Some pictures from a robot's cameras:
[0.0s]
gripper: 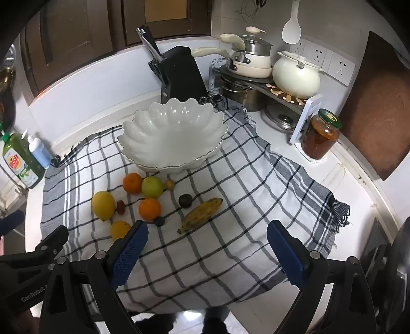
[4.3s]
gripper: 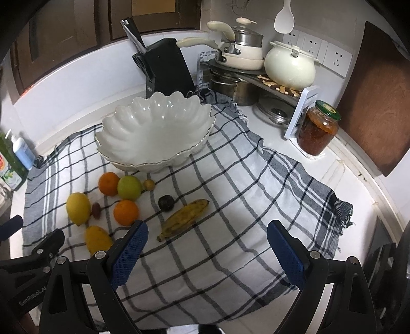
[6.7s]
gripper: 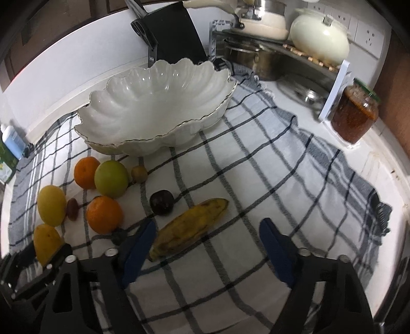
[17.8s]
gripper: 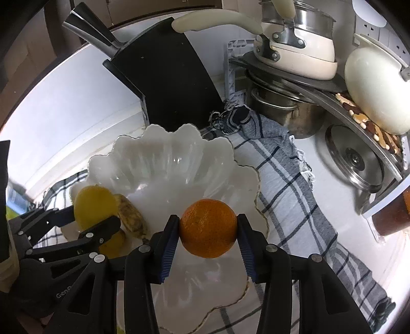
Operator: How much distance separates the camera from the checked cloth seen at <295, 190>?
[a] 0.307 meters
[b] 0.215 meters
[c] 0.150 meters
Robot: [b] 0.215 meters
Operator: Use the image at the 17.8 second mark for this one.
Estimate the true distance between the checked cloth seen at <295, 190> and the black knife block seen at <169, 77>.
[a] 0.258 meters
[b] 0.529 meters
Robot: [a] 0.258 meters
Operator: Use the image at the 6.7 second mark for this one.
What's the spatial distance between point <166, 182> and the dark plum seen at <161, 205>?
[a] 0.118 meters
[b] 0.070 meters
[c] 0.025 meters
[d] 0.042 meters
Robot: [d] 0.042 meters
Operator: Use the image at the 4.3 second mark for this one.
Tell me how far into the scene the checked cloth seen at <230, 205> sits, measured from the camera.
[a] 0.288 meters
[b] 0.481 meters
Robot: [a] 0.288 meters
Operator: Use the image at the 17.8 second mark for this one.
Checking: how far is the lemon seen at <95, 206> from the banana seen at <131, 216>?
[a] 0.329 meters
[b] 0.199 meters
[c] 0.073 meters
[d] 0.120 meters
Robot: [c] 0.073 meters
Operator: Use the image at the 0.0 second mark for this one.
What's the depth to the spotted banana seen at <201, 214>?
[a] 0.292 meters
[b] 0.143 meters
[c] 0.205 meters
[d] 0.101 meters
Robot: [a] 0.292 meters
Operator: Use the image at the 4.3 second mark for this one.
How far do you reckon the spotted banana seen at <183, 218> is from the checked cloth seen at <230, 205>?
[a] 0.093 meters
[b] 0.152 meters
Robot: [a] 0.093 meters
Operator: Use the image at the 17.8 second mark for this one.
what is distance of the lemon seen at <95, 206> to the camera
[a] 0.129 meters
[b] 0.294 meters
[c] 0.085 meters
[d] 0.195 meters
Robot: [a] 0.129 meters
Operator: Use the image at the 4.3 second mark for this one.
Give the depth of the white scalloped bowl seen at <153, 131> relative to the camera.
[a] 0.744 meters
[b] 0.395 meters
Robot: [b] 0.395 meters
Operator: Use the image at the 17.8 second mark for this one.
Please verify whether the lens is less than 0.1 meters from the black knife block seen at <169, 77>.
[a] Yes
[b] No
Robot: [b] No
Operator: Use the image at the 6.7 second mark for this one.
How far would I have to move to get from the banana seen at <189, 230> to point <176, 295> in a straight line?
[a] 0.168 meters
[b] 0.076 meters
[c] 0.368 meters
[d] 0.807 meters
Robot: [b] 0.076 meters
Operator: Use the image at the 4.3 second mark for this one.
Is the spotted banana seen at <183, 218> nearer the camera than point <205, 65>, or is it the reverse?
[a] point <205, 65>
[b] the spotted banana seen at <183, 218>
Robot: [b] the spotted banana seen at <183, 218>
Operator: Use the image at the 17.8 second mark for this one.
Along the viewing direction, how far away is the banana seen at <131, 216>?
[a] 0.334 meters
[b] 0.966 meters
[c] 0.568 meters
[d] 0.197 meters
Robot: [d] 0.197 meters
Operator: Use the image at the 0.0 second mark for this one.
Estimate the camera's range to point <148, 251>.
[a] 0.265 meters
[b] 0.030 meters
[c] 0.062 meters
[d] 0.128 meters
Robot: [a] 0.265 meters
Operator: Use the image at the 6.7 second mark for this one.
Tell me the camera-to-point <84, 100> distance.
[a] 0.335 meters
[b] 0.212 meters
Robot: [a] 0.335 meters
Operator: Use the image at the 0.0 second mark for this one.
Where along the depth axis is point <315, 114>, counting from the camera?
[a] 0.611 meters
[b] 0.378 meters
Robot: [b] 0.378 meters
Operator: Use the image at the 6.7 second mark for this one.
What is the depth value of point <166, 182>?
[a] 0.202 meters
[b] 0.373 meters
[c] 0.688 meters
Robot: [a] 0.202 meters
